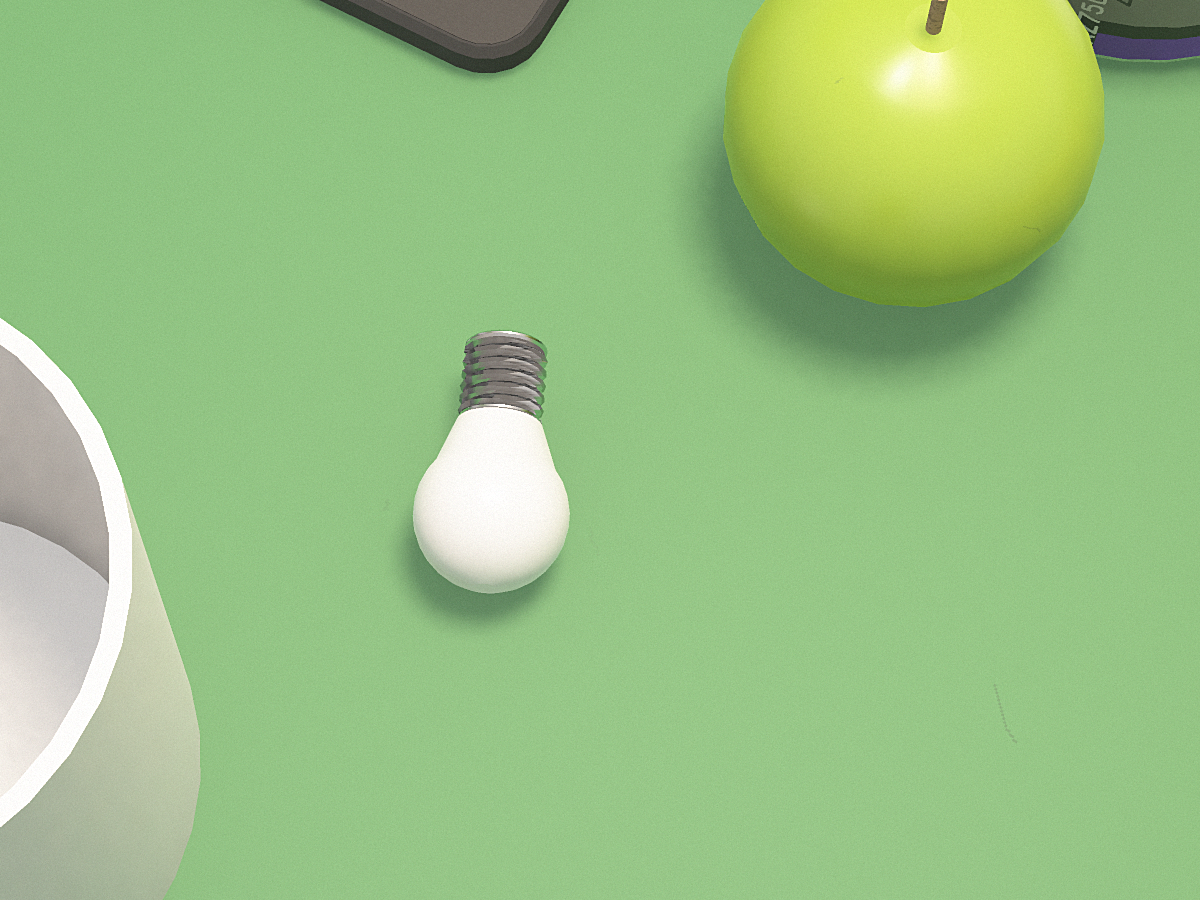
### depth of the bulb located at (494, 474)
Measure in cm. Answer in a sentence.
Its depth is about 48.4 centimetres.

### What's the range from the camera to the spot at pixel (483, 558) in cm? Tell me briefly.
48.4 centimetres.

### Along the viewing direction, how far away is the spot at pixel (658, 228) in cm? Answer in a sentence.
It's 52.9 centimetres away.

### Say the depth of the spot at pixel (441, 690). Measure in cm. Tell me briefly.
Around 49.6 centimetres.

### What is the distance between the camera and the spot at pixel (32, 634) in cm? Answer in a sentence.
Its depth is about 49.4 centimetres.

### How far does the spot at pixel (1059, 119) lie from the point of view of this shot in cm? Tell me briefly.
48.3 centimetres or so.

### How far away from the viewer does the spot at pixel (1135, 42) sit in cm? Answer in a sentence.
The depth is 53.2 centimetres.

